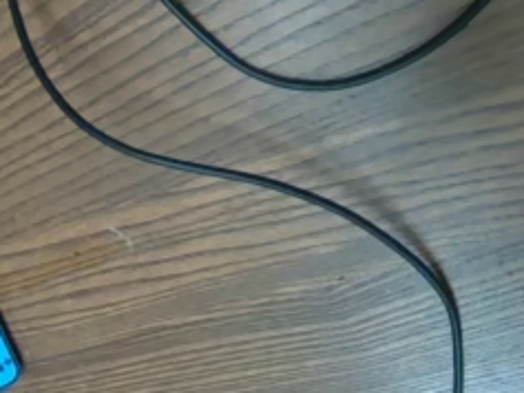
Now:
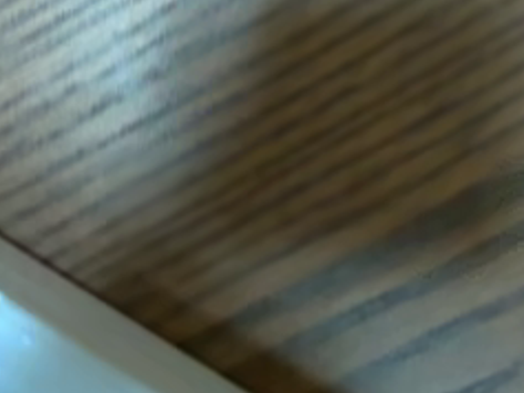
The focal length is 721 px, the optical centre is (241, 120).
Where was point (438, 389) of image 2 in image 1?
out of view
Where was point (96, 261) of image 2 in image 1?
out of view
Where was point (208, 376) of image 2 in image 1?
out of view
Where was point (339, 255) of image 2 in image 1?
out of view
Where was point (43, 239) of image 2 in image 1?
out of view
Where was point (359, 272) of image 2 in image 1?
out of view
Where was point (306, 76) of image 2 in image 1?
out of view
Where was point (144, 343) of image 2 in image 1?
out of view
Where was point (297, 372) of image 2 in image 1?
out of view
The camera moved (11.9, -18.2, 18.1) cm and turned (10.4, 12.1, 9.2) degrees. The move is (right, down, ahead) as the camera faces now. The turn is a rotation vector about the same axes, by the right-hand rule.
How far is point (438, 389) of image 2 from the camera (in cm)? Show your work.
Match in image 1: out of view, so can't triangulate
Depth by eye ≈ 12.4 cm
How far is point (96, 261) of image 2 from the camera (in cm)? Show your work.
Match in image 1: out of view, so can't triangulate
Depth by eye ≈ 12.4 cm
